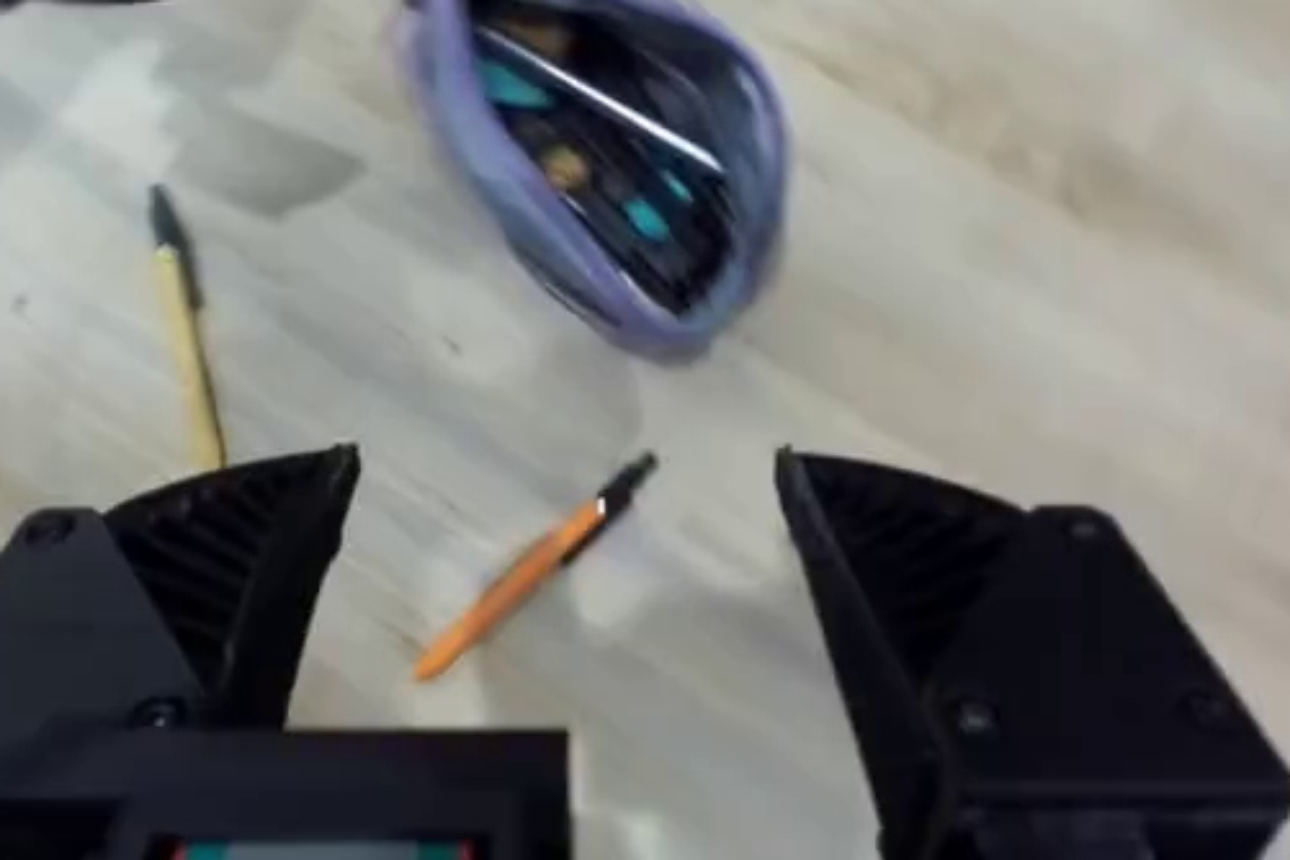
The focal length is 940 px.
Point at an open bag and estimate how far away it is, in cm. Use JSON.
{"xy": [598, 153], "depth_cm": 43.9}
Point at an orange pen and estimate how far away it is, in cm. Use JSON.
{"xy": [534, 565], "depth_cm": 42.6}
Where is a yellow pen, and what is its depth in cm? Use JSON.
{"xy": [186, 320], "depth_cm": 45.5}
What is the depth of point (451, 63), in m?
0.379
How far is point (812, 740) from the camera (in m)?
0.412
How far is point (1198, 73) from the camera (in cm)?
44.5
